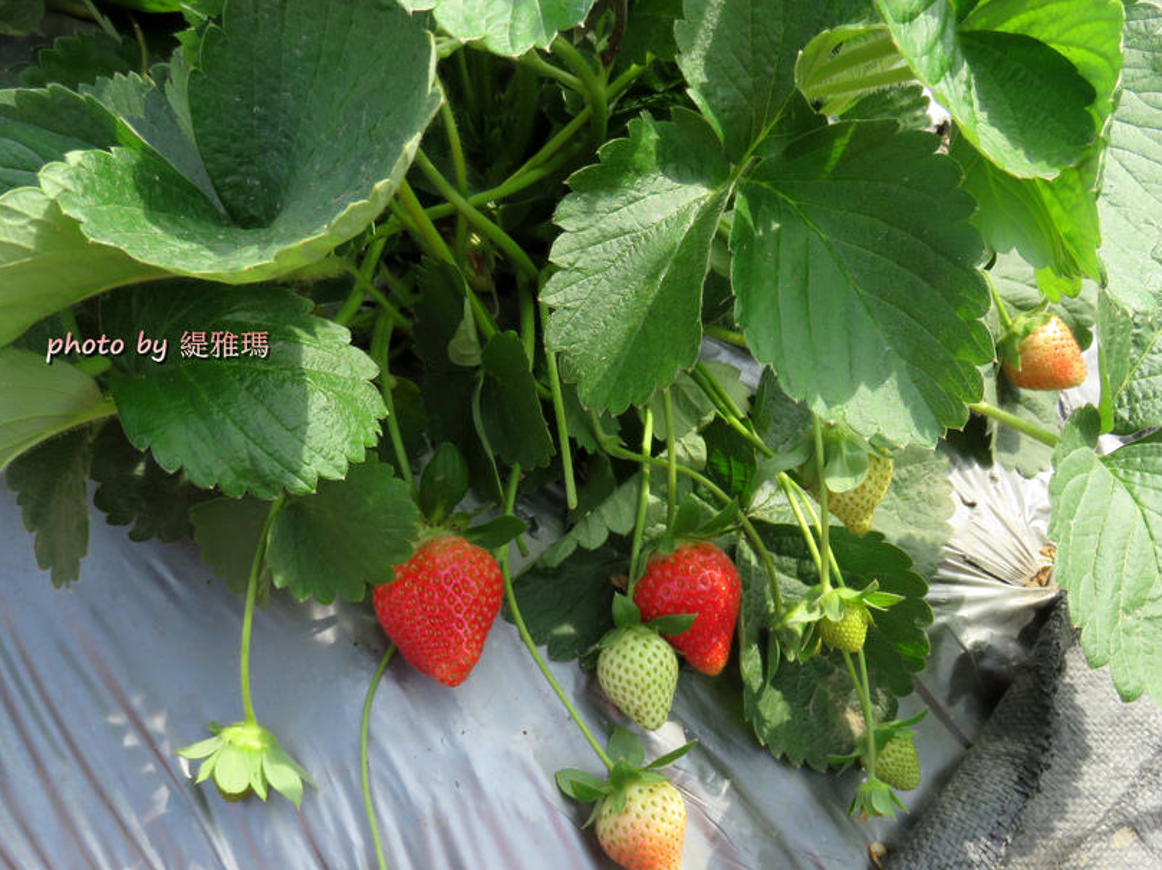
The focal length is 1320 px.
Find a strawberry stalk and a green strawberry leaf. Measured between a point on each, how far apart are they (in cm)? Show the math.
Strawberry stalk: at (249, 738), depth ≈ 34.8 cm
Green strawberry leaf: at (865, 279), depth ≈ 32.1 cm
Difference in the image plane ≈ 19.5 cm
Depth difference = 34.8 − 32.1 = 2.7 cm
Straight-line distance = √(difference in the image plane² + depth difference²) = √(19.5² + 2.7²) = 19.7 cm
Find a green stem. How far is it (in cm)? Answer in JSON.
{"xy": [533, 646], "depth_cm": 37.0}
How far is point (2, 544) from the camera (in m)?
0.38
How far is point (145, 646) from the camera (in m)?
0.38
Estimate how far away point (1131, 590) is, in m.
0.39
